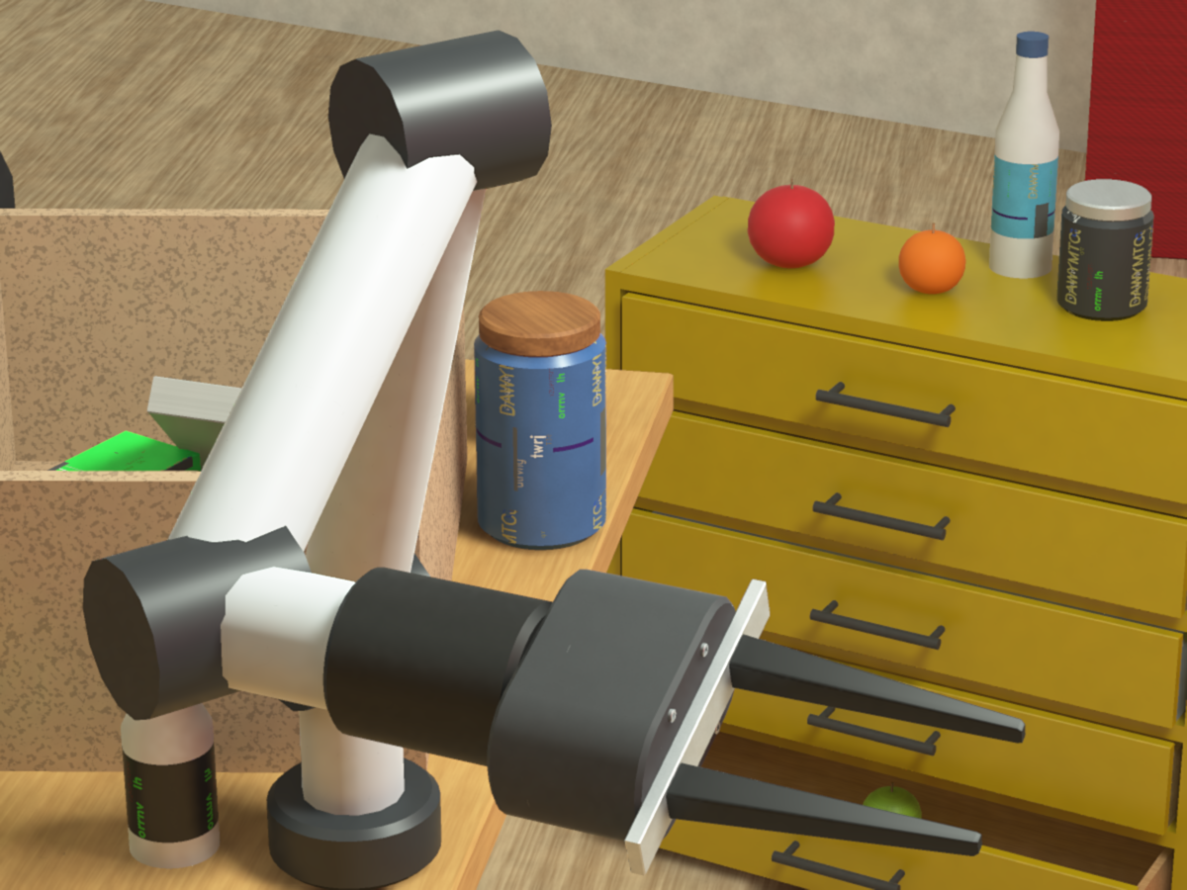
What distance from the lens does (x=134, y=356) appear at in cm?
203.4

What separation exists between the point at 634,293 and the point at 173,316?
1.161 m

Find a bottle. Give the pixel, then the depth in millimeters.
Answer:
(171, 788), 1604 millimeters

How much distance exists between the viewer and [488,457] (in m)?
1.936

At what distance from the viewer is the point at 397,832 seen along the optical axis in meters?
1.593

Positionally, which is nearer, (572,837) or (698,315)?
(698,315)

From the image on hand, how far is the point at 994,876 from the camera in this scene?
3046 millimetres

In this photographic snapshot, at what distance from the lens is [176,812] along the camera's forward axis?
5.282 ft

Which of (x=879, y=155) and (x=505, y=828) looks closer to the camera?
(x=505, y=828)

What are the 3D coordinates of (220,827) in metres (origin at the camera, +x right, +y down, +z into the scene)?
(-0.192, 0.196, 1.659)

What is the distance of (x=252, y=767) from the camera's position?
5.605ft

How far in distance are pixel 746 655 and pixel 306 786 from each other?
44.6 centimetres

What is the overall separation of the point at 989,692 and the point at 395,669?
191.9 centimetres

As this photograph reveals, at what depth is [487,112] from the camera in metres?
1.368

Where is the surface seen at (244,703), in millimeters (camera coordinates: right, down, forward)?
(-183, 135, 1692)

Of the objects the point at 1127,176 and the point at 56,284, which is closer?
the point at 56,284

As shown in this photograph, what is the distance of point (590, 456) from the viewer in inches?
76.13

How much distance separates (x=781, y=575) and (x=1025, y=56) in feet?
1.797
